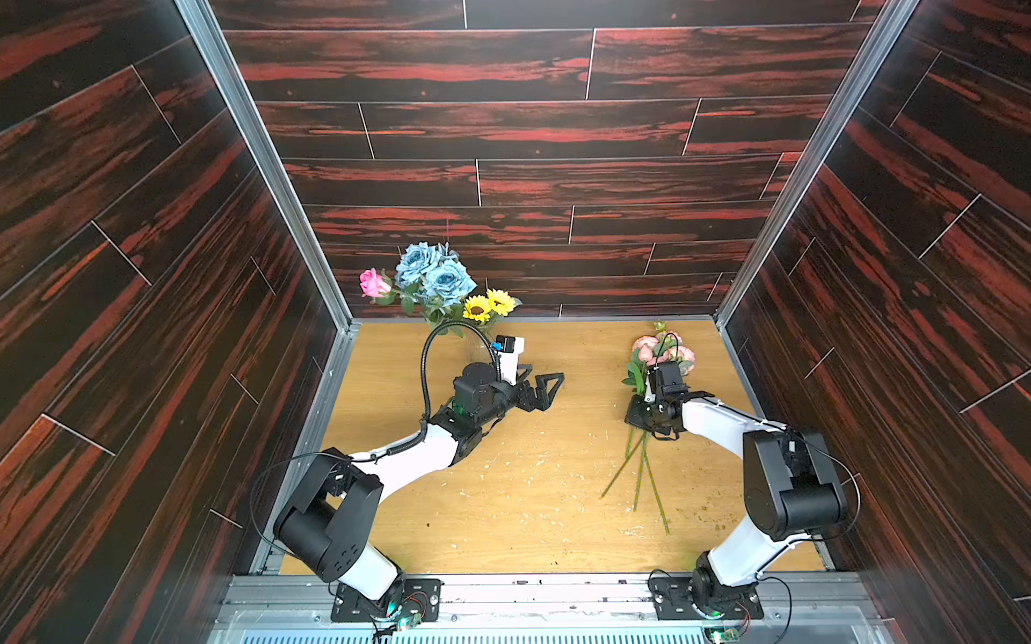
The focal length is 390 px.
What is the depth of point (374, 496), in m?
0.450
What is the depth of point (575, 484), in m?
0.901
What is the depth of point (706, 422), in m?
0.631
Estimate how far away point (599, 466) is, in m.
0.927
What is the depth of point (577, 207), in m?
0.949
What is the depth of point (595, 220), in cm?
97.8
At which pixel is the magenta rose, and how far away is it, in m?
(373, 284), 0.744 m
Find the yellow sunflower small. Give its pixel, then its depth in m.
(501, 301), 0.962 m
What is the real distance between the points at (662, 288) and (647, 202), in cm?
31.2
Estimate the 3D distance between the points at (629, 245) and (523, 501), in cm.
69.7
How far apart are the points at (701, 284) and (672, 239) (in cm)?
21.6
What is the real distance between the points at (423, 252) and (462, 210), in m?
0.232
